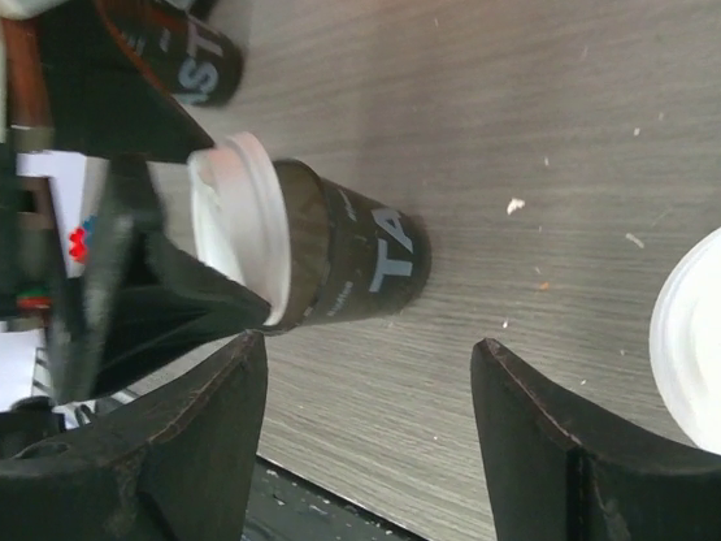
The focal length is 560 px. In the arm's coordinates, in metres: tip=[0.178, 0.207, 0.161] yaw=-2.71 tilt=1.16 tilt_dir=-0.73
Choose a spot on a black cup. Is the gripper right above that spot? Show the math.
Black cup: at (360, 250)
Spot straight below the gripper: (594, 352)
Offset right in the picture ≈ -0.082 m
Offset up in the picture ≈ 0.049 m
Picture right, in the arm's axes = (cos(yaw), sin(yaw)) = (cos(-2.71), sin(-2.71)) = (-0.908, -0.418)
Picture up, in the arm's axes = (-sin(yaw), cos(yaw)) = (0.418, -0.908)
Move = offset right × picture right + offset up × picture up = -0.082 × (-0.908, -0.418) + 0.049 × (0.418, -0.908) = (0.095, -0.010) m
Target = tip + move = (0.178, 0.207) + (0.095, -0.010) = (0.273, 0.197) m
Length of the move = √(0.095² + (-0.010)²) = 0.096 m
Lined up (within 0.02 m)? 0.096 ≥ 0.02, so no
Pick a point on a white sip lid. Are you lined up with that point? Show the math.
White sip lid: at (238, 207)
Spot straight below the gripper: (594, 352)
Offset right in the picture ≈ -0.089 m
Offset up in the picture ≈ 0.058 m
Picture right, in the arm's axes = (cos(yaw), sin(yaw)) = (cos(-2.71), sin(-2.71)) = (-0.908, -0.418)
Picture up, in the arm's axes = (-sin(yaw), cos(yaw)) = (0.418, -0.908)
Move = offset right × picture right + offset up × picture up = -0.089 × (-0.908, -0.418) + 0.058 × (0.418, -0.908) = (0.105, -0.015) m
Target = tip + move = (0.178, 0.207) + (0.105, -0.015) = (0.283, 0.192) m
Length of the move = √(0.105² + (-0.015)²) = 0.106 m
Lined up (within 0.02 m)? 0.106 ≥ 0.02, so no
